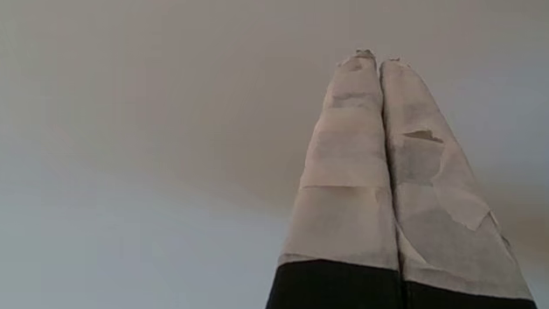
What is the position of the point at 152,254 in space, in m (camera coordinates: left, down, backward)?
(0.095, 0.078, -0.467)

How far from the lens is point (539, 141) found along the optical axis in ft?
1.210

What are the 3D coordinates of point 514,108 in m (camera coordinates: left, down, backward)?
(-0.151, -0.029, -0.342)

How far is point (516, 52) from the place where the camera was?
30.3 cm

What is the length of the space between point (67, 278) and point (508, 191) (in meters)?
0.363

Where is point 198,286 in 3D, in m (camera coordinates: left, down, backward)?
(0.066, 0.116, -0.524)

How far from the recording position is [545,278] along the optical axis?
56.6 centimetres

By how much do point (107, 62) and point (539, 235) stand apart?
38.2cm

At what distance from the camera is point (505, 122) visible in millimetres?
353

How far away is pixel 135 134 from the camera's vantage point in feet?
1.149

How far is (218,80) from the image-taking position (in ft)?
1.043

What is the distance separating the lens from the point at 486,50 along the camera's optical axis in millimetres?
303

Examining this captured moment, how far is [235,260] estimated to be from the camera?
49.2cm

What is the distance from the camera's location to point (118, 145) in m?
0.357
